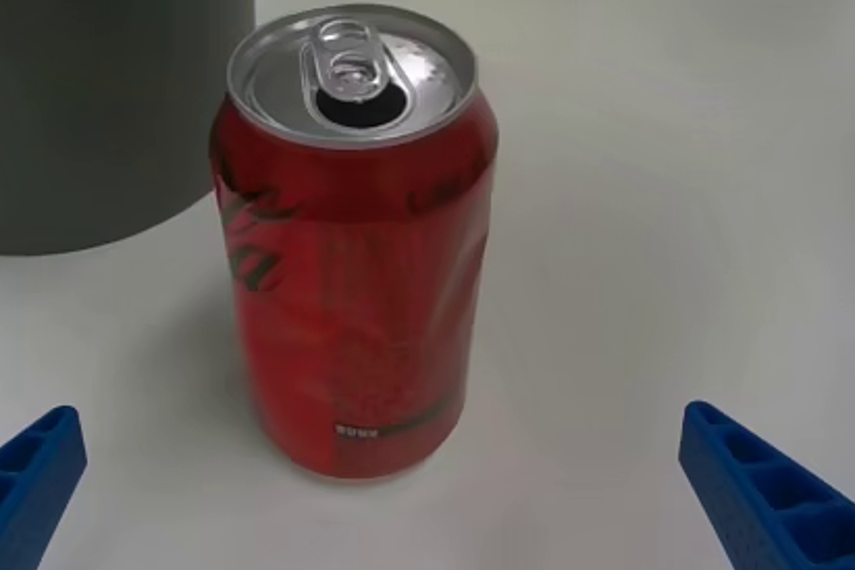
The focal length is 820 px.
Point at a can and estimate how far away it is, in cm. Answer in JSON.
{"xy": [354, 188], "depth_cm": 16.1}
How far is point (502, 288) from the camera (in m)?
0.293
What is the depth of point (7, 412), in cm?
25.2
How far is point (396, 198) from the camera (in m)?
0.163
